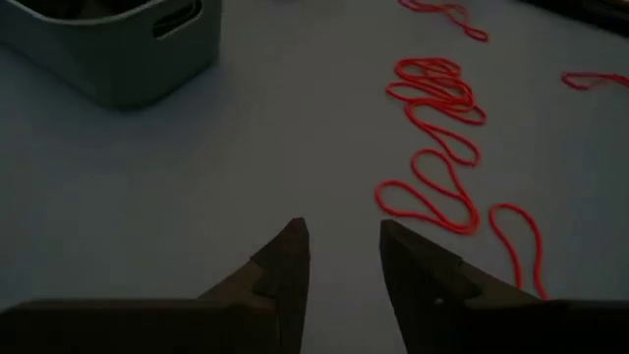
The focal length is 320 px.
What's the camera depth reading for point 489,83? (Unit: centimetres) Digits only.
Answer:
33.5
Does point 179,227 appear closer to the camera than point 349,93 in this picture?
Answer:
Yes.
Give me the depth of point 521,266. (Unit: centimetres) Digits only.
Answer:
21.8
